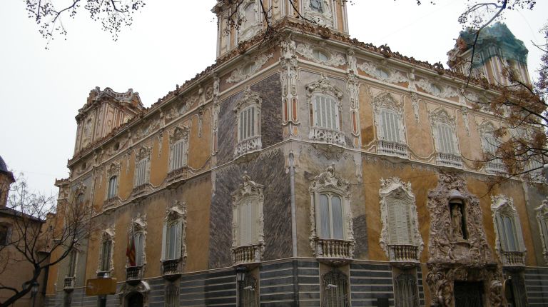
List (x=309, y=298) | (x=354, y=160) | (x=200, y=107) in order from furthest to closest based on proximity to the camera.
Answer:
(x=200, y=107) → (x=354, y=160) → (x=309, y=298)

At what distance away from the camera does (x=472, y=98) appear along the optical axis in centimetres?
2728

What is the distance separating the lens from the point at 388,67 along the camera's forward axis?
24.3 meters

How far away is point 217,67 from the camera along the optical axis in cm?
2456

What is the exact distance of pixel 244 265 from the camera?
19.7 meters

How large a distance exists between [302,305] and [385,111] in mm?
10312

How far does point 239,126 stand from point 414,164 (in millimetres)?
8281

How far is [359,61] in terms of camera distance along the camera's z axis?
76.7ft

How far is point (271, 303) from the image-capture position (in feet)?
60.9

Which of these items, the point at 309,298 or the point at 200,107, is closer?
the point at 309,298

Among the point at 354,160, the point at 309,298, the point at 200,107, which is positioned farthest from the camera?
the point at 200,107

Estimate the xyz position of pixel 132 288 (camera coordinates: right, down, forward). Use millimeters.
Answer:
(-7728, 7377, 27078)

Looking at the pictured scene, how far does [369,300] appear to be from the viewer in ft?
62.7

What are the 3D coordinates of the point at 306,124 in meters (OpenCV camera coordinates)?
(1.35, -1.20, 20.62)

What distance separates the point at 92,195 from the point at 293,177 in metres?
21.3

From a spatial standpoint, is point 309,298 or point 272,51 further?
point 272,51

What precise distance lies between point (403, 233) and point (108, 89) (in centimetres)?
2709

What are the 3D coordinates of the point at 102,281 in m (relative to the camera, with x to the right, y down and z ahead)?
(-4.57, 3.41, 13.20)

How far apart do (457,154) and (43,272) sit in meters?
36.8

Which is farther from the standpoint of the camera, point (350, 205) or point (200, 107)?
point (200, 107)

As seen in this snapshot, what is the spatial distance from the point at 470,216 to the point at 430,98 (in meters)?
6.21

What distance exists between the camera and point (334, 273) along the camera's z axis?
61.5ft

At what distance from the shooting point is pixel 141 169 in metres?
30.0
